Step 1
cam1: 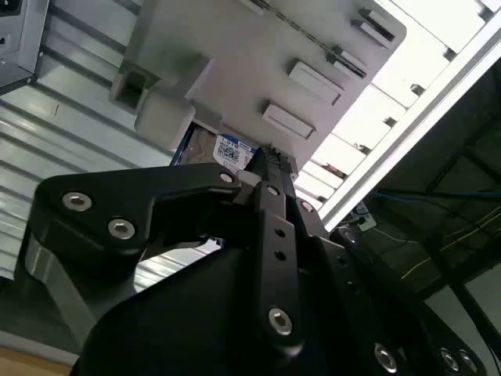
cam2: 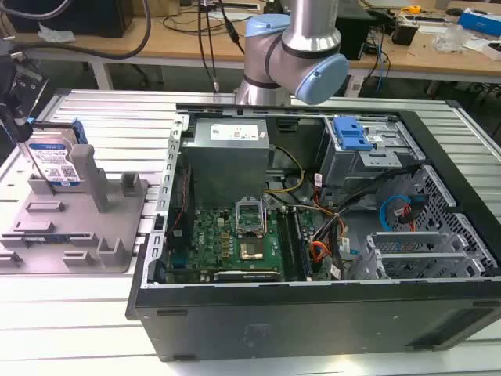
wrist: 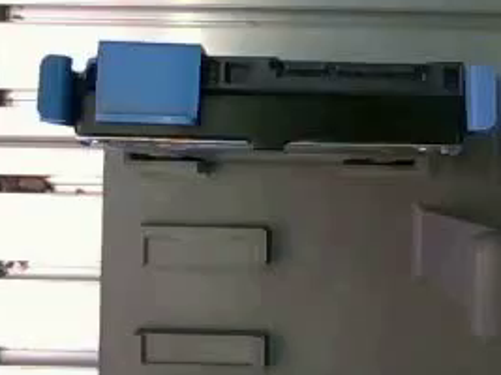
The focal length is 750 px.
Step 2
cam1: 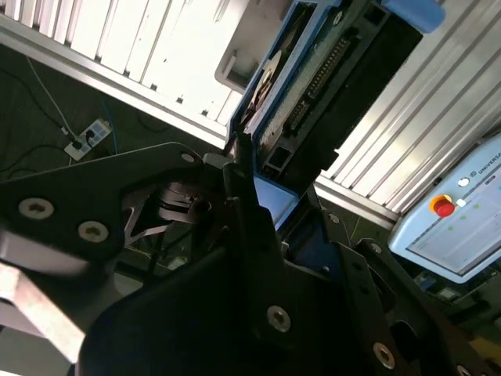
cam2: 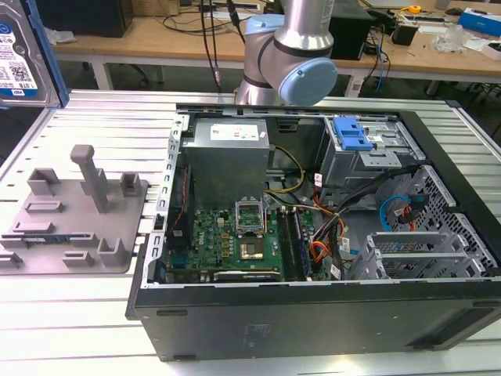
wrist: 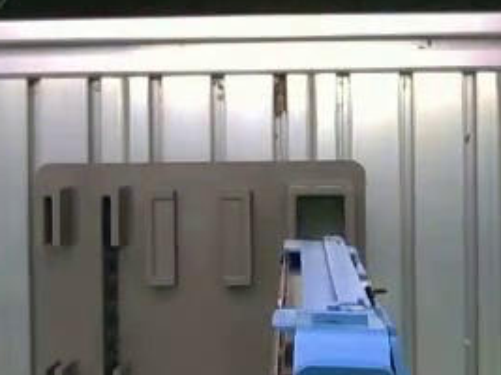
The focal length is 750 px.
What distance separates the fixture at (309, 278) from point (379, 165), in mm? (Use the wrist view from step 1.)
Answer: about 60 millimetres
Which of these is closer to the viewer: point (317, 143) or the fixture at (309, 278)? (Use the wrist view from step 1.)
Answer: point (317, 143)
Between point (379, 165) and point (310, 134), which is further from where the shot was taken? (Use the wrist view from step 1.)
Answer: point (379, 165)
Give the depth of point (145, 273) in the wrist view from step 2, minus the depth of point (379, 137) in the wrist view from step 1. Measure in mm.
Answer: 287 millimetres
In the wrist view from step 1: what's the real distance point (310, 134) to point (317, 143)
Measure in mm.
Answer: about 3 millimetres
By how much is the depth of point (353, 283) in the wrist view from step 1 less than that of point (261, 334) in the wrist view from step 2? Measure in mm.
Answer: 135 millimetres
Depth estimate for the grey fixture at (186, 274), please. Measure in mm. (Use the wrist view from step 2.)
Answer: about 475 millimetres
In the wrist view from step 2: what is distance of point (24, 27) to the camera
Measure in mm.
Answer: about 483 millimetres
